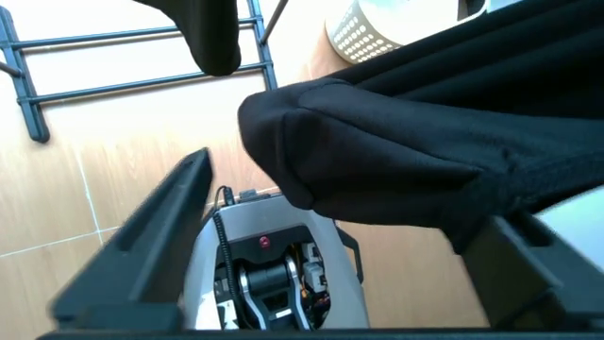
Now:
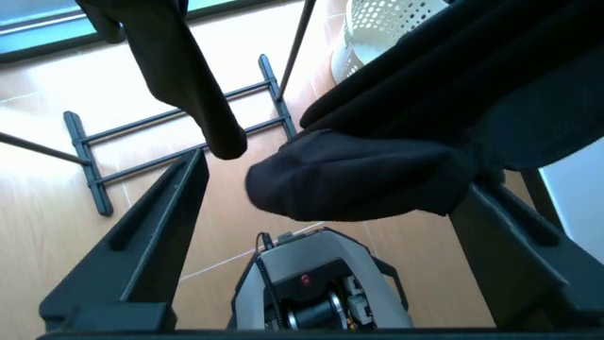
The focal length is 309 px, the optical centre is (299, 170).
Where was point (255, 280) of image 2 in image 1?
[210, 235]
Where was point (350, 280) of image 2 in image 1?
[309, 247]
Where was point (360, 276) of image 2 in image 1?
[322, 245]
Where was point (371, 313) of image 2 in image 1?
[325, 282]
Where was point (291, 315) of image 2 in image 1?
[242, 276]
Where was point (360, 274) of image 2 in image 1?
[321, 243]
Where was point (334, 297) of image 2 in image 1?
[291, 262]
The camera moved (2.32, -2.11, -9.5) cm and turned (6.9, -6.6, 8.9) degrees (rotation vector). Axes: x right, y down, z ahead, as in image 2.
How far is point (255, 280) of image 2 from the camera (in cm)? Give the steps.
Match in image 1: (210, 235)
Lens distortion: small
Without the rotation = (210, 235) rotated by (-6.9, 6.6, -8.9) degrees = (259, 283)
Disparity in x = 259 - 255 = 4 px, too small to triangulate
Estimated depth ≈ 97.8 cm
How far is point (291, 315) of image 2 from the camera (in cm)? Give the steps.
Match in image 1: (242, 276)
Lens distortion: small
Without the rotation = (242, 276) rotated by (-6.9, 6.6, -8.9) degrees = (297, 323)
Disparity in y = 323 - 315 = 8 px, too small to triangulate
Estimated depth ≈ 104.2 cm
